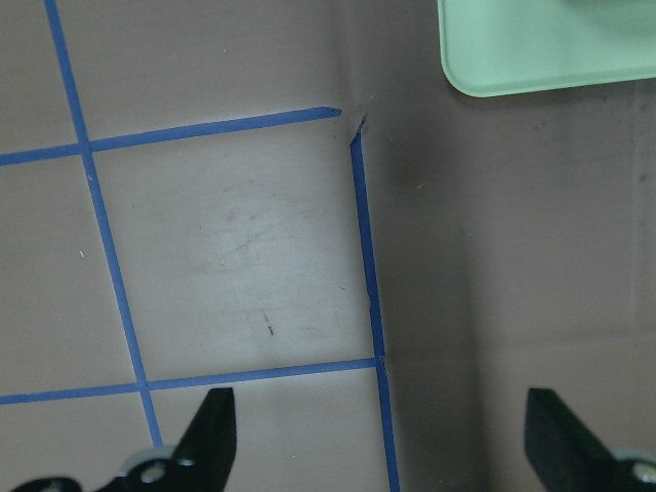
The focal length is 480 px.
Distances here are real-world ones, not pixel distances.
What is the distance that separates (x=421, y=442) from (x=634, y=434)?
8.33 inches

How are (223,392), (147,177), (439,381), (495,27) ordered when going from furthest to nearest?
(439,381), (147,177), (495,27), (223,392)

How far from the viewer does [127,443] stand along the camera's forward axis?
1.627ft

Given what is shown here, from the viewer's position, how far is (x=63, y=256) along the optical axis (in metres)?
0.453

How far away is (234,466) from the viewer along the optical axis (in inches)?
19.59

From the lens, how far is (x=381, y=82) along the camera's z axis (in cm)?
40.8

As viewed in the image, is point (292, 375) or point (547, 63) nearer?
point (547, 63)

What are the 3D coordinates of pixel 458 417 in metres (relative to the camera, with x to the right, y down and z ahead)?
(0.128, 0.170, 0.475)

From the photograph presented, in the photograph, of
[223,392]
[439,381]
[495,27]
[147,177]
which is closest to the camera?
[223,392]

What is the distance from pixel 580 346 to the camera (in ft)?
1.487

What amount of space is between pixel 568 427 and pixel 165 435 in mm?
462

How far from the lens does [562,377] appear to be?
46.1cm

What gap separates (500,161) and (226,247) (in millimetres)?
260

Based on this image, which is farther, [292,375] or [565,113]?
[292,375]

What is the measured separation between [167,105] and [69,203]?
132 millimetres

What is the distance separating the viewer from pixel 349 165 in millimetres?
424

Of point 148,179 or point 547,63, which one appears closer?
point 547,63

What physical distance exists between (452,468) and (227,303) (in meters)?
0.286

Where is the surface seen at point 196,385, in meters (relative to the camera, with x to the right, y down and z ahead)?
(-0.135, 0.139, 0.478)

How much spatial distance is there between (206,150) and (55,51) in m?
0.153

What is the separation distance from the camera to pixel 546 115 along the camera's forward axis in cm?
40.8

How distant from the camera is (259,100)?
16.32 inches

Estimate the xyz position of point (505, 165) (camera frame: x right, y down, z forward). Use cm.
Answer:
(15.4, -7.3, 41.9)
